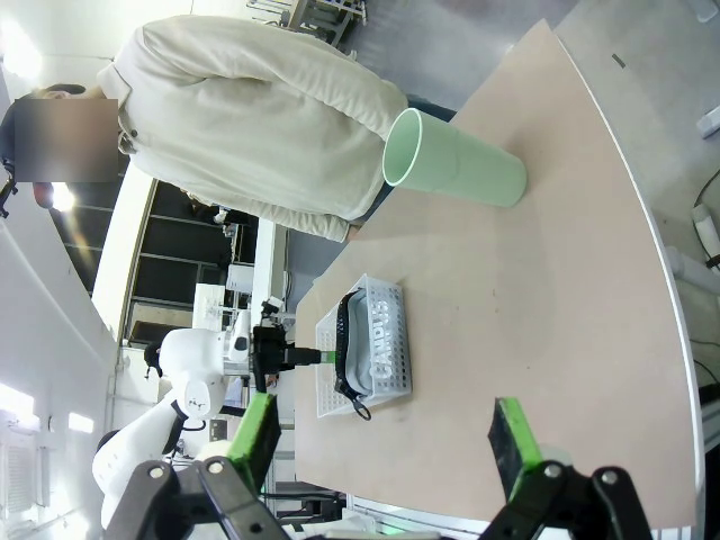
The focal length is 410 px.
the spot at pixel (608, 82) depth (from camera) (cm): 100.2
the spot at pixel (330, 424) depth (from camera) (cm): 89.1
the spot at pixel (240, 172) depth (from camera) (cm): 76.9
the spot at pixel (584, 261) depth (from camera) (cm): 34.0
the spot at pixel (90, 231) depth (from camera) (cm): 417.2
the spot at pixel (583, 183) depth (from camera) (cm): 34.6
